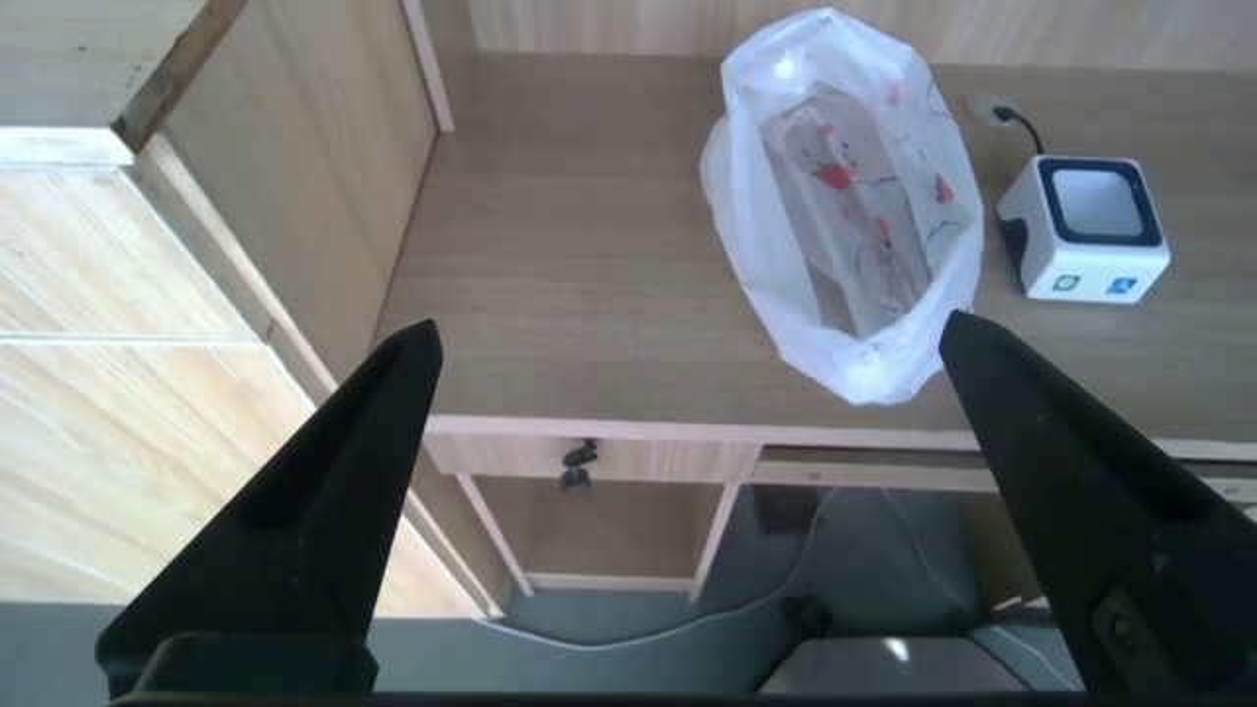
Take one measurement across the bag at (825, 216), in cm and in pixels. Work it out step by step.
True span ≈ 19.1 cm
Edge pixels: (726, 254), (969, 163)
Apparent span = sqrt((969 - 726)^2 + (254 - 163)^2) = 259 px
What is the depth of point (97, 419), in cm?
47.5
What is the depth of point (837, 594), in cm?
109.6
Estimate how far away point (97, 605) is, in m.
1.18
